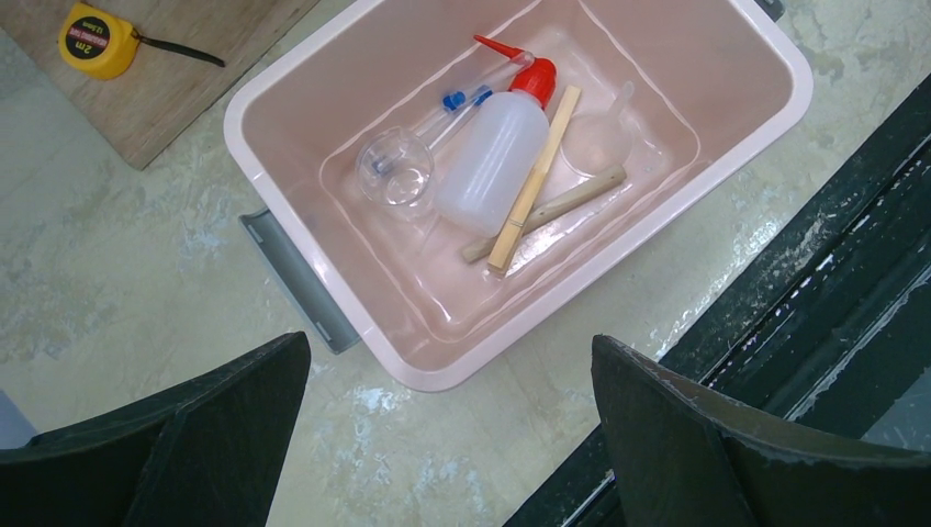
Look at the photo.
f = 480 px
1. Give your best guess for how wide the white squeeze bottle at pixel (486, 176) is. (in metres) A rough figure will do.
about 0.05 metres
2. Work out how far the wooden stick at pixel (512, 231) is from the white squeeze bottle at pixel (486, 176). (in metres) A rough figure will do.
about 0.05 metres
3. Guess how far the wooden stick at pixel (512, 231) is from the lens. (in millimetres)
about 373 millimetres
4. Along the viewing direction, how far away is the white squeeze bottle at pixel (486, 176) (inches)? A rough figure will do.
about 14 inches
